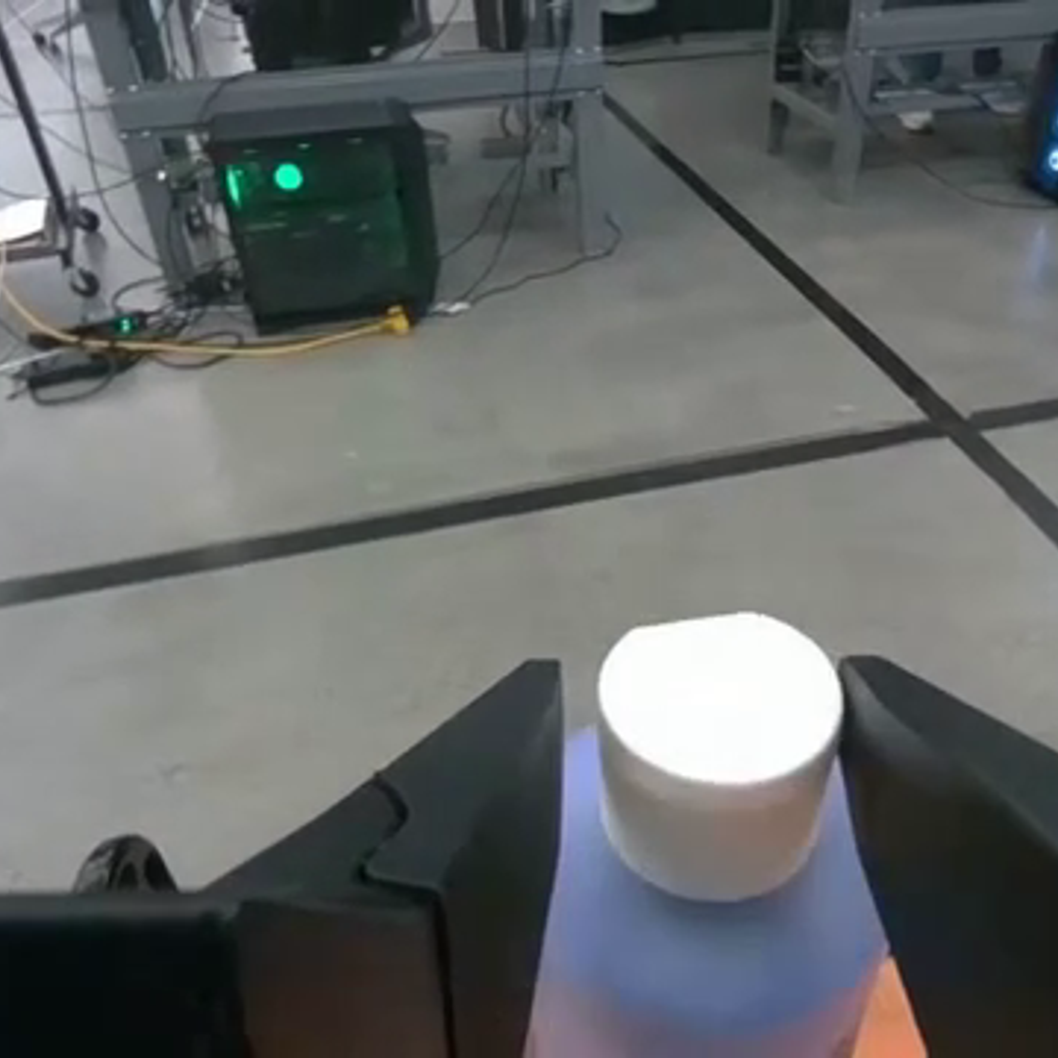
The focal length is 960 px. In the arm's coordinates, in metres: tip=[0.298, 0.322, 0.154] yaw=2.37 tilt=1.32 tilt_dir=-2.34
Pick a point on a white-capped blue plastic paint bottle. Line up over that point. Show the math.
White-capped blue plastic paint bottle: at (715, 809)
Spot straight below the gripper: (713, 704)
Offset right in the image ≈ -0.002 m
Offset up in the image ≈ -0.018 m
Image right, in the arm's axes = (cos(yaw), sin(yaw)) = (cos(2.37), sin(2.37)) = (-0.717, 0.697)
Image up, in the arm's axes = (-sin(yaw), cos(yaw)) = (-0.697, -0.717)
Move = offset right × image right + offset up × image up = -0.002 × (-0.717, 0.697) + (-0.018) × (-0.697, -0.717) = (0.014, 0.012) m
Target = tip + move = (0.298, 0.322) + (0.014, 0.012) = (0.312, 0.334) m
Length of the move = √(0.014² + 0.012²) = 0.018 m
Already lined up (within 0.02 m)? 0.018 < 0.02, so yes
